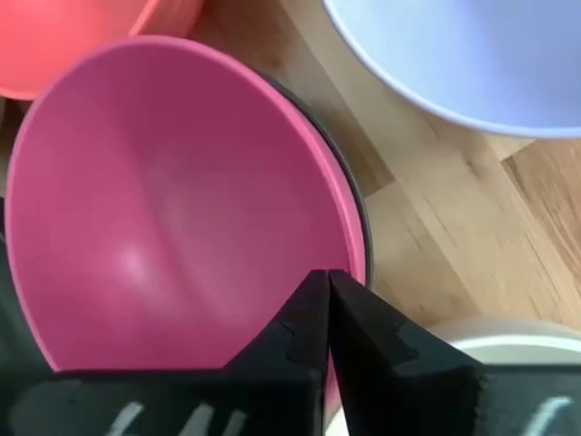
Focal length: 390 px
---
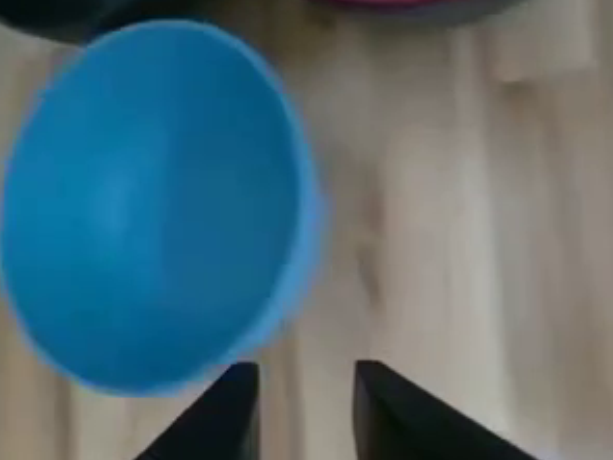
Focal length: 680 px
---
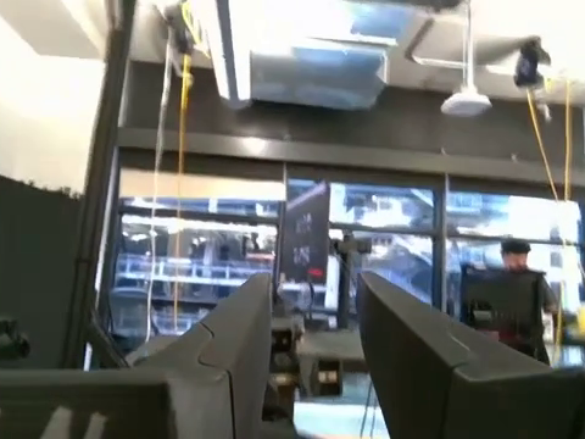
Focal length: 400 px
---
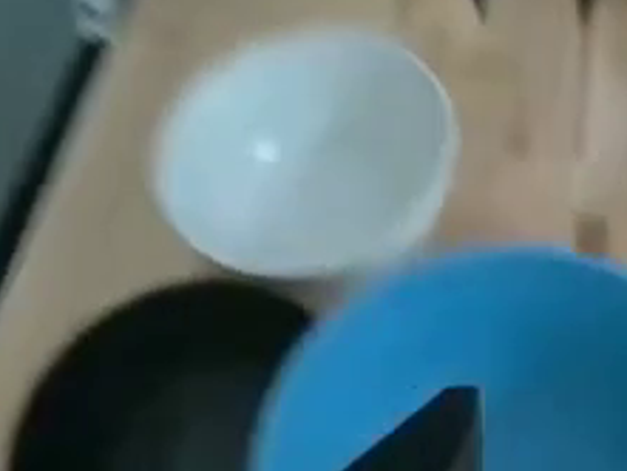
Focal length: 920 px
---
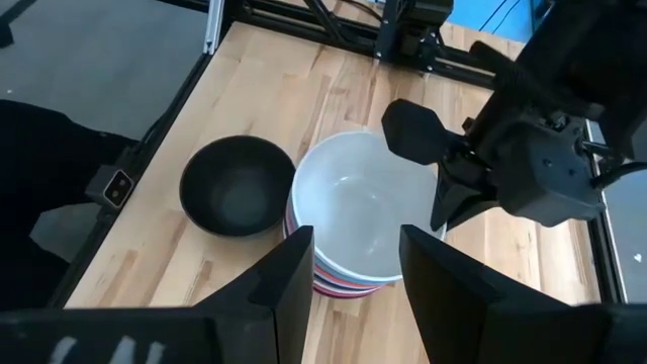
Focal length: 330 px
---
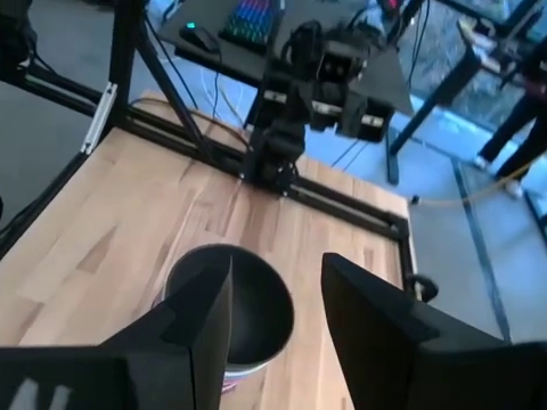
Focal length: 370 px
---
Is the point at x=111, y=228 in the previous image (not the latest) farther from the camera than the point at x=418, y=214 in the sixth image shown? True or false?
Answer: False
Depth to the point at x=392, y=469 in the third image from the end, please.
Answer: 8.1 cm
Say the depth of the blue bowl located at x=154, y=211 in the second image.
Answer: 33.4 cm
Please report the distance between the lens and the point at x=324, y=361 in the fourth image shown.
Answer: 29.4 cm
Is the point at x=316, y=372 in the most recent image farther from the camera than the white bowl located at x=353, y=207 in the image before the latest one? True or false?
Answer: True
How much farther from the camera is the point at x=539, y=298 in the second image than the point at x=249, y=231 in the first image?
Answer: 8.9 cm
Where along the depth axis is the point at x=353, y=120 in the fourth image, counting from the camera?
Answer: 53.3 cm
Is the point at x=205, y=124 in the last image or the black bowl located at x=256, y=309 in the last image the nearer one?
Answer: The black bowl located at x=256, y=309 in the last image
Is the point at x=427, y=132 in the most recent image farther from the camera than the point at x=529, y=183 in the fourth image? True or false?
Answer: True
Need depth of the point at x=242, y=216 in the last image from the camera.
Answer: 79.5 cm
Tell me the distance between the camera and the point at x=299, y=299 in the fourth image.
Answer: 43.9 cm
